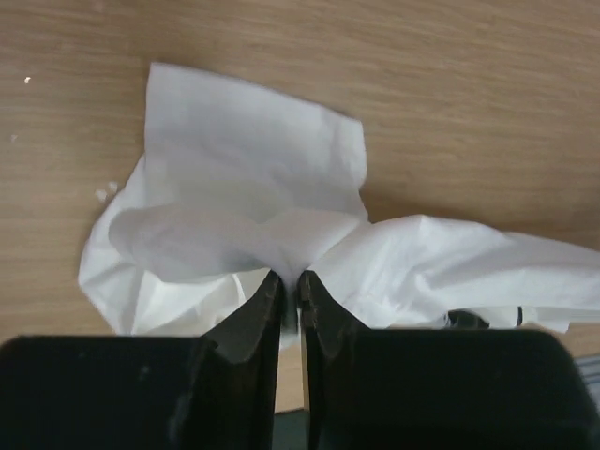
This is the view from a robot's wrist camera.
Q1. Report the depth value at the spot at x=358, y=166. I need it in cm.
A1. 30.6 cm

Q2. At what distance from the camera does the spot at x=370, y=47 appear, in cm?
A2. 26.8 cm

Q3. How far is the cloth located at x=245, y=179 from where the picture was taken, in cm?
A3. 28.1 cm

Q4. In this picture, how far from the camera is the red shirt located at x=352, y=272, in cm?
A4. not in this picture

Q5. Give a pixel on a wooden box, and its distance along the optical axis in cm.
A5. not found

